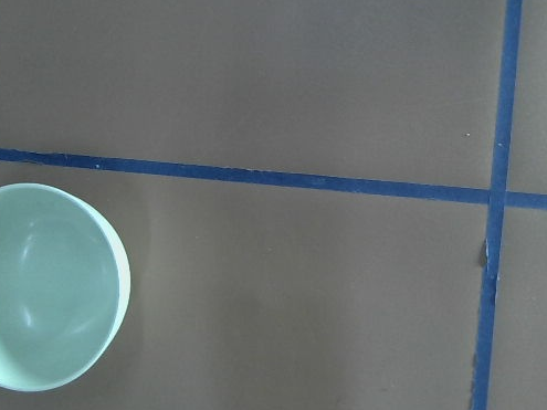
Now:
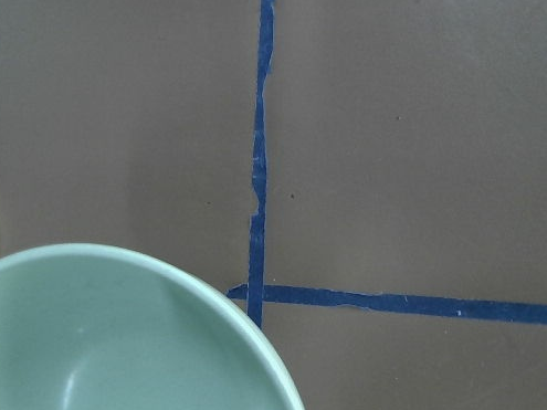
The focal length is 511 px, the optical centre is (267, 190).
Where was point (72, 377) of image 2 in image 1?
out of view
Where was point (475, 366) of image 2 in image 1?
[104, 201]
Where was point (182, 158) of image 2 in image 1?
out of view
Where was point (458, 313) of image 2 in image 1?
[96, 166]
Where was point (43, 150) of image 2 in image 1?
out of view
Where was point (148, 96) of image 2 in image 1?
out of view
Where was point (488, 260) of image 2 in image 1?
[119, 131]
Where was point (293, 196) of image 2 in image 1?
out of view
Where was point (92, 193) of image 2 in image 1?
out of view
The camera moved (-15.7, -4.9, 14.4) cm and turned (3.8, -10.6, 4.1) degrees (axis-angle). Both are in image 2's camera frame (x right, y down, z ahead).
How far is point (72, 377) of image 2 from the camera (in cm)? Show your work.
Same point in image 1: out of view, so can't triangulate
Depth: about 19.5 cm
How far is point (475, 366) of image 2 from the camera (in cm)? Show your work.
Same point in image 1: (104, 201)
Lens distortion: small
With the camera's turn undone = (104, 201) rotated by (-3.8, 10.6, -4.1) degrees = (205, 242)
Shift in x = 205 - 475 = -270 px
Pixels from centre = 205 - 267 = -62 px
Depth = (focal length * move right - pixels from centre * move ahead) / shift = (511 * (-15.7) - (-62) * 14.4) / (-270) = (-8022.7 - (-892.8)) / (-270) = -7129.9 / (-270) = 26.4 cm
